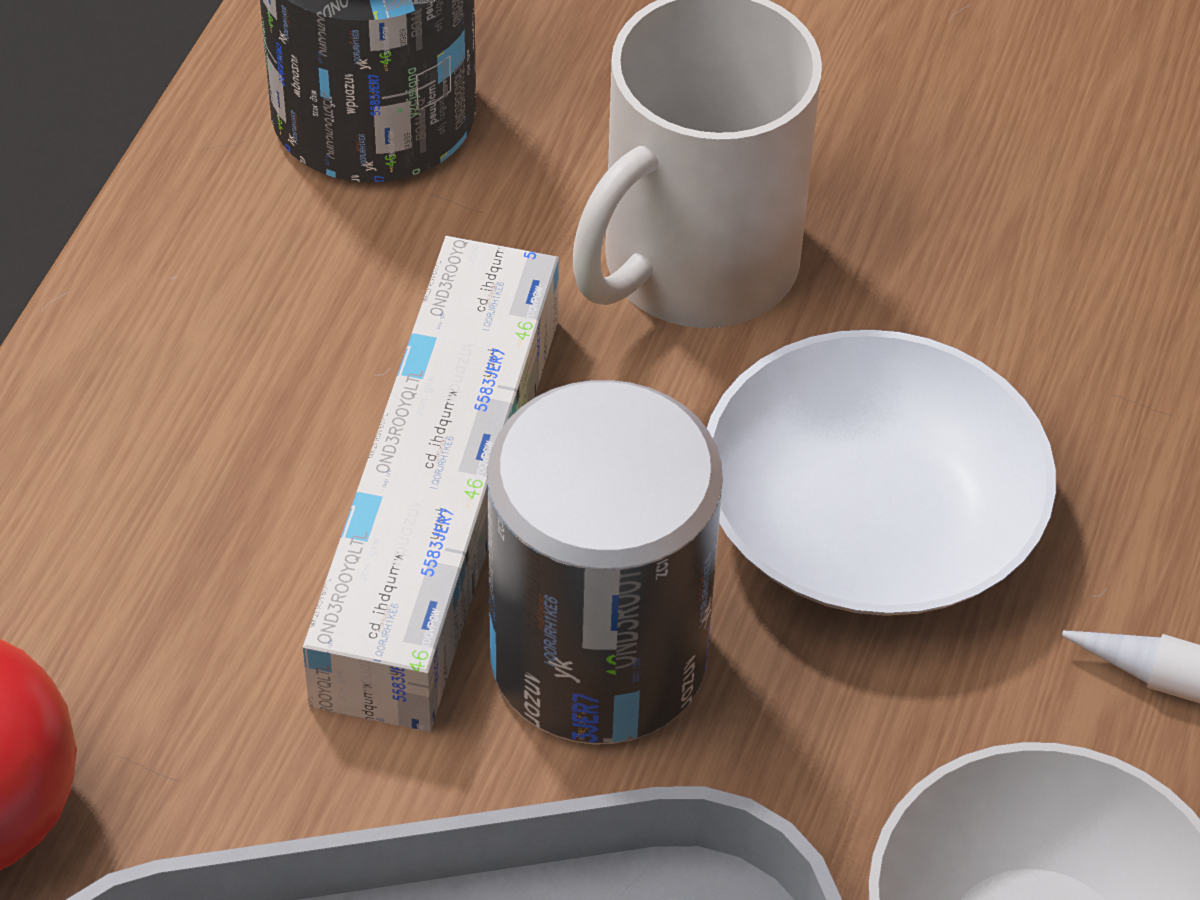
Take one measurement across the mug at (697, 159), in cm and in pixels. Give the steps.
True span ≈ 7.2 cm
Edge pixels: (609, 150), (809, 172)
Span in pixels = √((809 - 609)² + (172 - 150)²) = 201 px
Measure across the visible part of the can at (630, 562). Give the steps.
True span ≈ 7.2 cm
Edge pixels: (489, 562), (715, 562)
Span in pixels = 715 - 489 = 226 px
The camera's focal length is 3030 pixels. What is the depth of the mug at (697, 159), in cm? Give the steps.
Depth = focal length × true span / span in pixels = 3030 × 7.2 / 201 = 108.5 cm
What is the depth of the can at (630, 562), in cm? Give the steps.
Depth = focal length × true span / span in pixels = 3030 × 7.2 / 226 = 96.5 cm
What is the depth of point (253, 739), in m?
1.01
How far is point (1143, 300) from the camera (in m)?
1.14
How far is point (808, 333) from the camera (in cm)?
112.5
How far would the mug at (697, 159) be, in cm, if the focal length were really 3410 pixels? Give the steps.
Depth = focal length × true span / span in pixels = 3410 × 7.2 / 201 = 122.1 cm
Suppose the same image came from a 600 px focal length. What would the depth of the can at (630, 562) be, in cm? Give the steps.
Depth = focal length × true span / span in pixels = 600 × 7.2 / 226 = 19.1 cm
